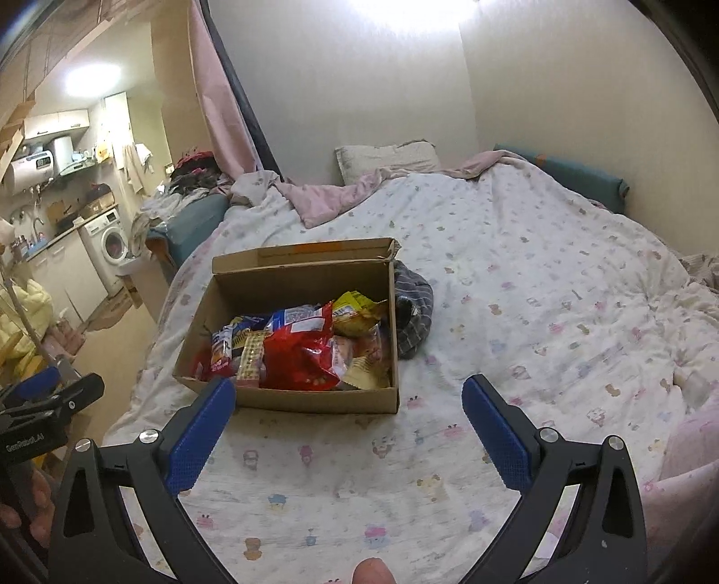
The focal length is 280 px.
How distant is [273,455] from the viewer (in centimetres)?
28.6

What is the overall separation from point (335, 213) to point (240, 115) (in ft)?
2.365

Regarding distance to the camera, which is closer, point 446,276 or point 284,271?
point 284,271

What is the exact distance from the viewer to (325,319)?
1.004ft

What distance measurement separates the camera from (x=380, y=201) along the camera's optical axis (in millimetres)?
927

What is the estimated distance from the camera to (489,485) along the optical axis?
210 millimetres

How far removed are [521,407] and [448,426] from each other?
9.6 cm

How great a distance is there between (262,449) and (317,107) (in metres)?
1.776

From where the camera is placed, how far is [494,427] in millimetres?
76

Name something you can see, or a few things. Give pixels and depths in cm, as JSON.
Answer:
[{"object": "yellow bag", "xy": [357, 317], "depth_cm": 35.9}, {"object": "striped dark cloth", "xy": [414, 315], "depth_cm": 38.7}, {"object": "large red bag", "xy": [301, 355], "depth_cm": 29.1}, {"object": "open cardboard box", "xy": [292, 398], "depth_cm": 28.7}]

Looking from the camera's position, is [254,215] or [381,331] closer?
[381,331]

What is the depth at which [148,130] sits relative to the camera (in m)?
2.187

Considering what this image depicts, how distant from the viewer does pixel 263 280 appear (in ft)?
1.350

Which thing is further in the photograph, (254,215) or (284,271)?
(254,215)

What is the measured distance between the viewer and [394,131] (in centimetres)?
152.3

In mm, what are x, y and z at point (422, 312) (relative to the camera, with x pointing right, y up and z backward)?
(110, -20, -405)

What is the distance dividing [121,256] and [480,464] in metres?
3.218

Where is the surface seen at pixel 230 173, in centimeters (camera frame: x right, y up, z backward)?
(-49.2, 52.7, -100.4)
